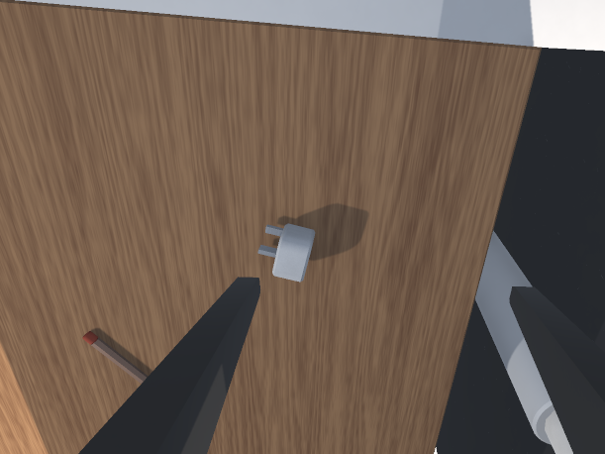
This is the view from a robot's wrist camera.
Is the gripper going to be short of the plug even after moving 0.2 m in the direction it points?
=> no
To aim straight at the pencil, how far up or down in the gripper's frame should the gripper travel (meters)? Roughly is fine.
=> 0.22 down
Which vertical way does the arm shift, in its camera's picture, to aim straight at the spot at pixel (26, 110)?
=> up
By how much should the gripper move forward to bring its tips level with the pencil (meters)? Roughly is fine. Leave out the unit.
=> 0.17
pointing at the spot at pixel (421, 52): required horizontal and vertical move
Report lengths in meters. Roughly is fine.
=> 0.03 right and 0.07 up
